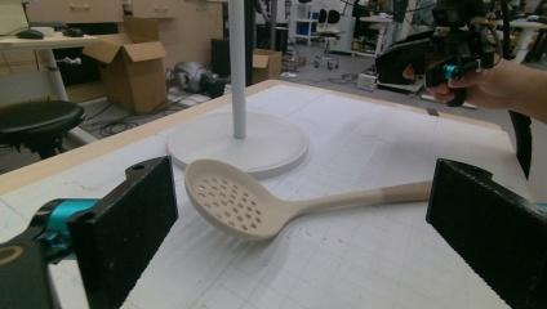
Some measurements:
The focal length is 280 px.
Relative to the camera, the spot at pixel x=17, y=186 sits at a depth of 12.2 inches.
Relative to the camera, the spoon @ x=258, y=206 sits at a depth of 11.2 inches.
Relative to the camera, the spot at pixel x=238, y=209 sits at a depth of 10.1 inches.
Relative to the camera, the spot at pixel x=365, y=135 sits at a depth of 19.0 inches.
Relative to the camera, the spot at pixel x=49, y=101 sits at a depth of 43.4 inches.
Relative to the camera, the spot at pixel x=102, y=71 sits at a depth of 86.2 inches.
